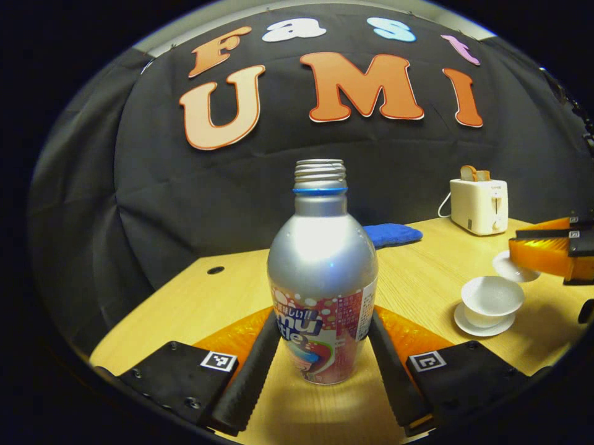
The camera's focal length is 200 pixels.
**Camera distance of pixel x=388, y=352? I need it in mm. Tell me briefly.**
It's roughly 71 mm from the lens.

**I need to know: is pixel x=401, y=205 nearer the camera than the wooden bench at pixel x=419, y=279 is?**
nope

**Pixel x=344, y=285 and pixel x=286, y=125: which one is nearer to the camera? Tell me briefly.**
Going with pixel x=344, y=285.

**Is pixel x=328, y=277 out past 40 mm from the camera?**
yep

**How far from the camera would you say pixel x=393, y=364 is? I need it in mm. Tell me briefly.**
Looks like 61 mm.

